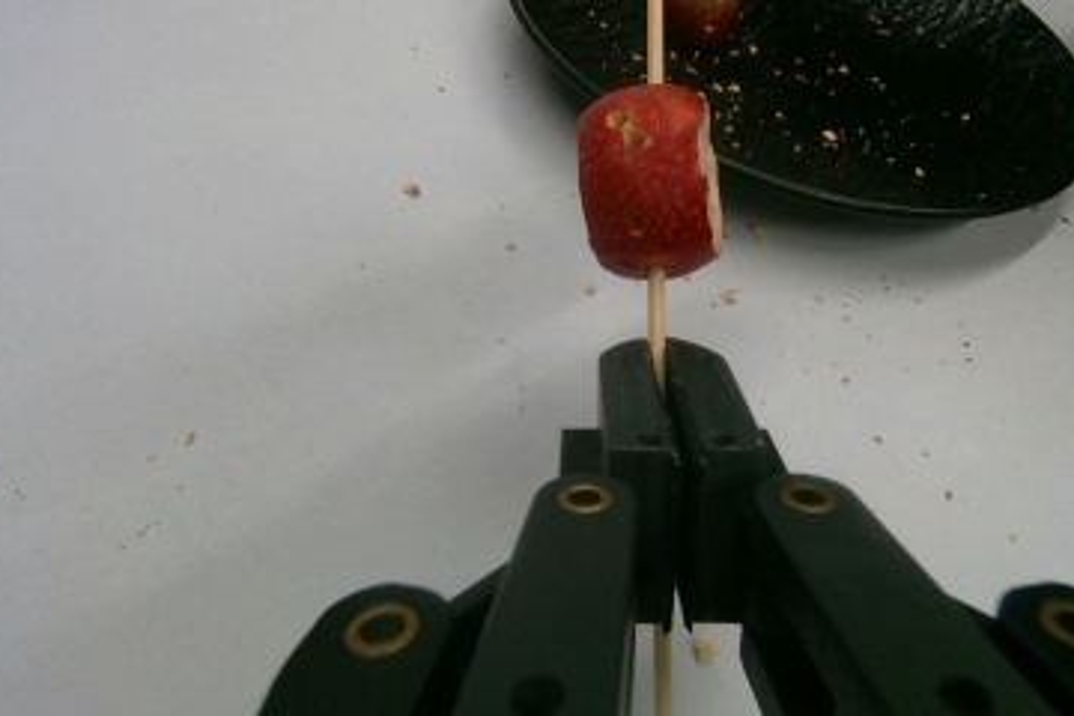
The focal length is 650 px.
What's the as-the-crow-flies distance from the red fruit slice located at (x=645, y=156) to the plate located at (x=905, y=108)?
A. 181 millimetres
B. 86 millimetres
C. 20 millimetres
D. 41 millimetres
A
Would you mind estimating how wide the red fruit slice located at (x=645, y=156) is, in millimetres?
19 millimetres
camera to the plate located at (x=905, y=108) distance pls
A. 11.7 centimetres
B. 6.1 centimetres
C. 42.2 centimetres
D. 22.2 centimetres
D
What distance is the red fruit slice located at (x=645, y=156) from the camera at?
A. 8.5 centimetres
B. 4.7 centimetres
A
